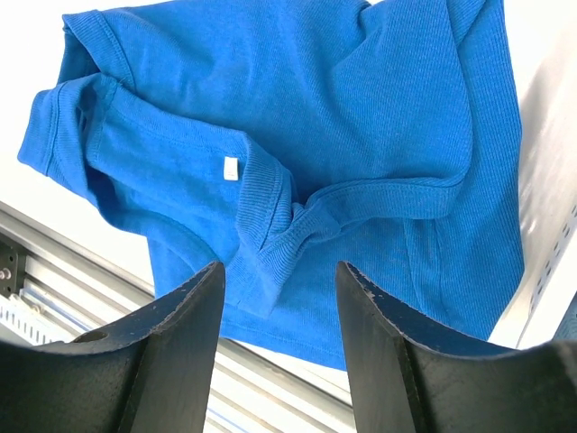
Is point (208, 229) more distant from the camera than 20 inches? (Y/N)
N
Could you work out the distance between point (10, 188) and point (208, 229), in inches? Leave out the unit.
10.7
What is the depth value of point (10, 188), in inches? Leave out the unit.
15.4
For point (38, 40) and point (557, 134), which is farther from the camera?
point (38, 40)
In terms of distance from the camera, does point (127, 271) exceed point (175, 335)? (Y/N)
Y
What's the distance from my viewpoint to point (414, 177), in inches? Leave out the unit.
8.3
